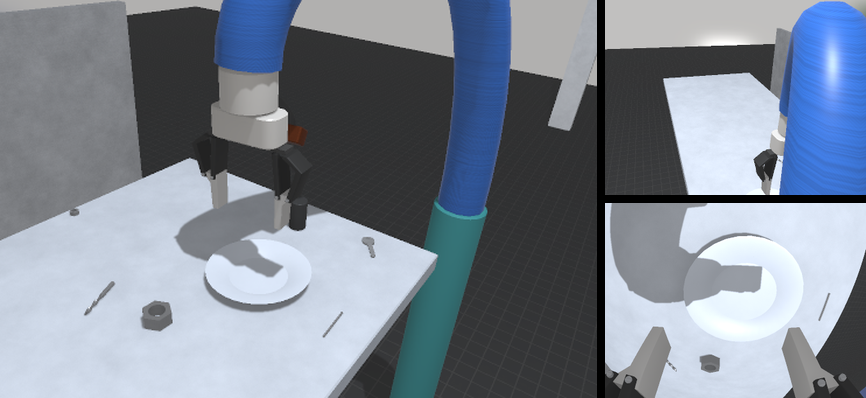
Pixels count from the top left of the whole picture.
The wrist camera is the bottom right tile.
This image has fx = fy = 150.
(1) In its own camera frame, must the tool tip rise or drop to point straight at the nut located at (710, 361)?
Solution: down
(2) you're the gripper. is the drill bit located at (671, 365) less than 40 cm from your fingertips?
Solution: yep
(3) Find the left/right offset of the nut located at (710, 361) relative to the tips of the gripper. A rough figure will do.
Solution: left: 3 cm
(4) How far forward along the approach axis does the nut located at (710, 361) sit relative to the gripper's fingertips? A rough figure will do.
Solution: about 7 cm
